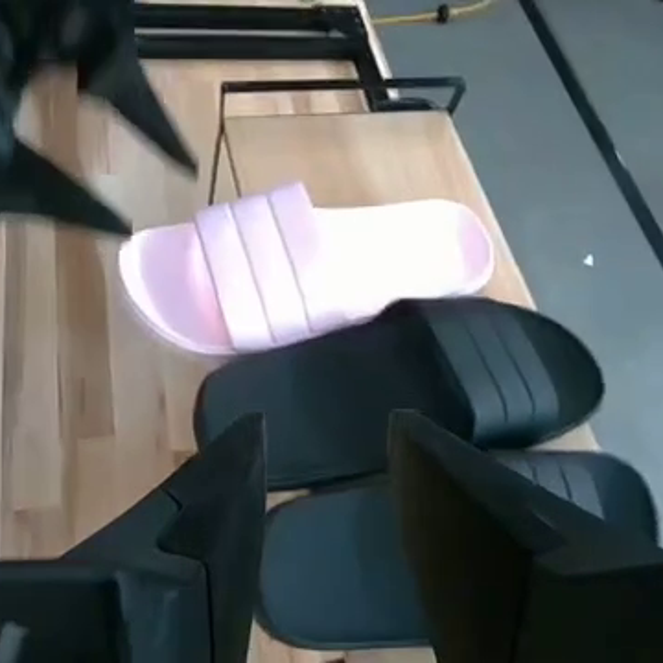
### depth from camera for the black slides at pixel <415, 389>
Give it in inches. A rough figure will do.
14 in

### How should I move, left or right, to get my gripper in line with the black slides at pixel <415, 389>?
Right

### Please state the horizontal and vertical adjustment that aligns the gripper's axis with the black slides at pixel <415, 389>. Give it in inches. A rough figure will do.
3 in right and 4 in down

